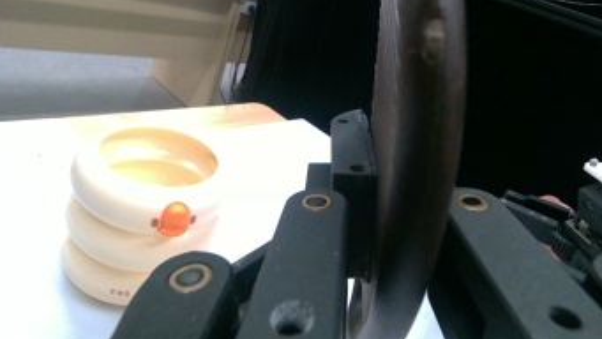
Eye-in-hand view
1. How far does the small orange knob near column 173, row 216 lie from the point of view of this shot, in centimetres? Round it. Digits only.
23
